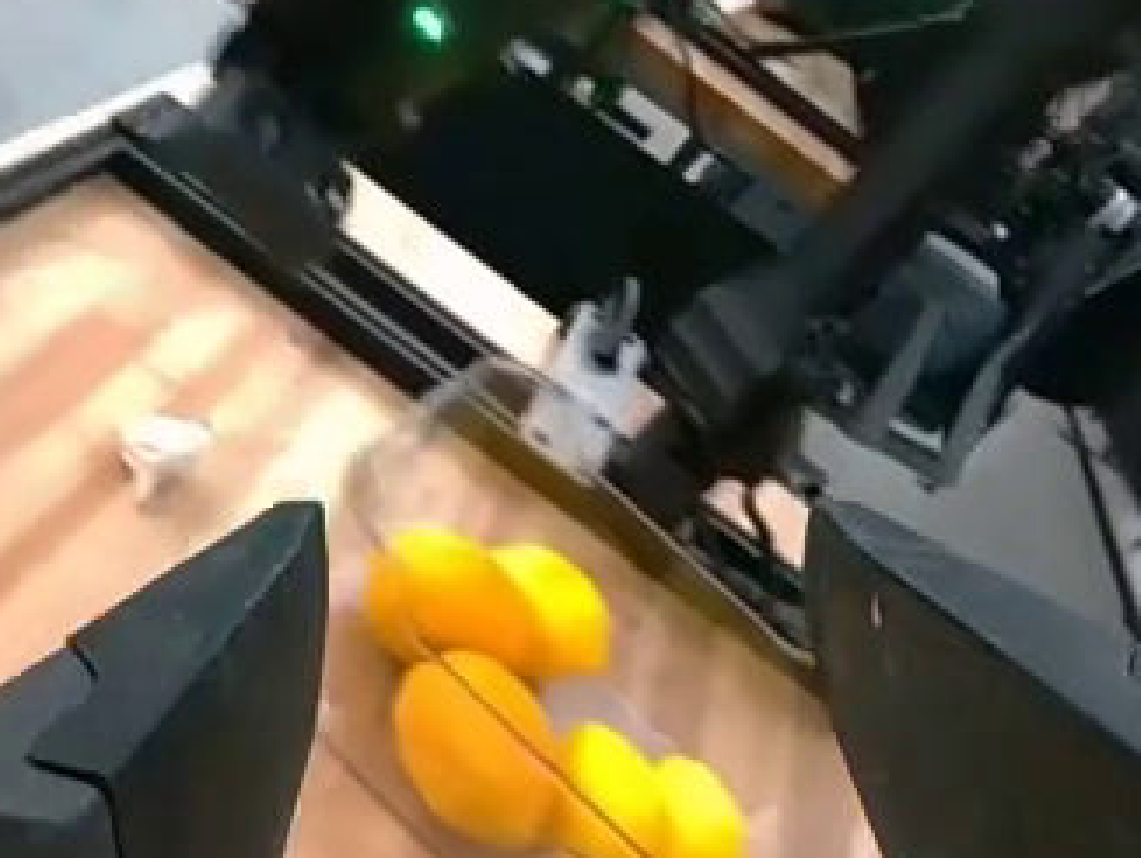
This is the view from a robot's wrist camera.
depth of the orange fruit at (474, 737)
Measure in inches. 17.2
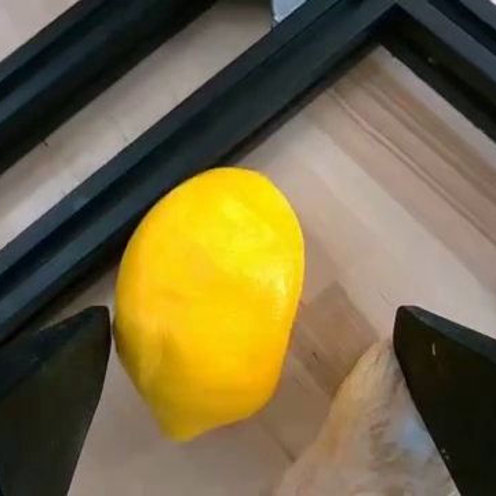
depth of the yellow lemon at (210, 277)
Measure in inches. 4.0
